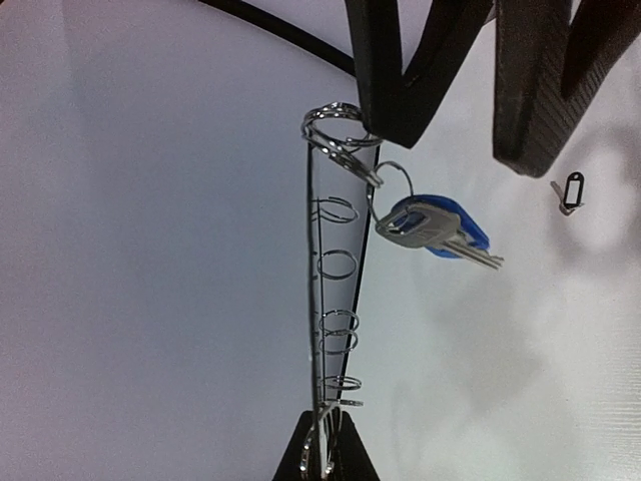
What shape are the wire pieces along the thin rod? Round loops
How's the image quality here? It's a bit dim and soft, with a bluish cast on the left and some grain.
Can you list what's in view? Dark gripper fingers, metal rings along a thin rod, keys with a blue tag, a small black-framed tag with a metal piece, and a pale surface.
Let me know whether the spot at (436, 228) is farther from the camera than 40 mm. yes
